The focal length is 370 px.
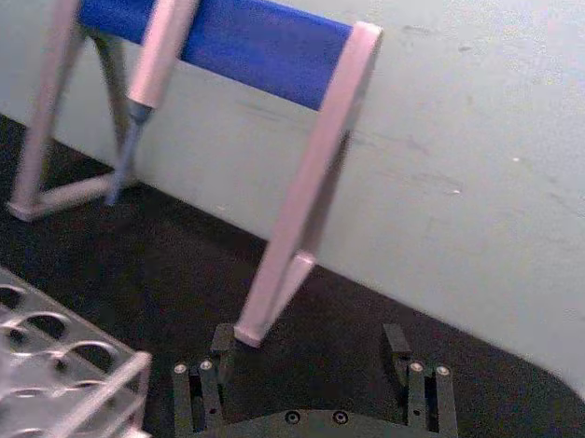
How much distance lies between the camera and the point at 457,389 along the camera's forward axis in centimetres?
35.6

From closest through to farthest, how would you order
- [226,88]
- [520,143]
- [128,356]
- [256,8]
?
[128,356] < [256,8] < [520,143] < [226,88]

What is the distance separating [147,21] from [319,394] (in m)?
0.356

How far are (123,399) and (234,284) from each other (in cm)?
18.4

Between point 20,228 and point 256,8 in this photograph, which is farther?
point 20,228

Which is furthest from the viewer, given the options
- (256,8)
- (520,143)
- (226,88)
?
(226,88)

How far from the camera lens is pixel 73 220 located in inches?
16.13

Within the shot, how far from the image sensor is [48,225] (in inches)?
15.34

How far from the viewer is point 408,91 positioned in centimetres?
38.0

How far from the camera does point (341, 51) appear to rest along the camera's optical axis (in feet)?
0.907

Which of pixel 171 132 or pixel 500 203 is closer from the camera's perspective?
pixel 500 203

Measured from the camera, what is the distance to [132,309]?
326 mm

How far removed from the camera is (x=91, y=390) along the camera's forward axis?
20.6 cm

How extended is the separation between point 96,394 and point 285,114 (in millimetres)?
341

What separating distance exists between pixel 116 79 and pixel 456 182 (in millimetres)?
399

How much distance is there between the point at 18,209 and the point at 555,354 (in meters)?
0.612

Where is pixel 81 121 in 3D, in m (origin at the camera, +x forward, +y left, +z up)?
(0.548, 0.318, 0.147)

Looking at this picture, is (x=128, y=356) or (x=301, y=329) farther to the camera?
(x=301, y=329)

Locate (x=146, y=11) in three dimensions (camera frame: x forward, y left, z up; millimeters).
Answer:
(323, 130, 184)

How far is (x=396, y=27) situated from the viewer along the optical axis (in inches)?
14.33

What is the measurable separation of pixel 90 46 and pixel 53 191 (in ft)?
0.713

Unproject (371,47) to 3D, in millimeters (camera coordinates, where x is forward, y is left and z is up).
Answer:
(268, -58, 126)

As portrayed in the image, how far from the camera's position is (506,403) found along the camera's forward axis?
357 mm
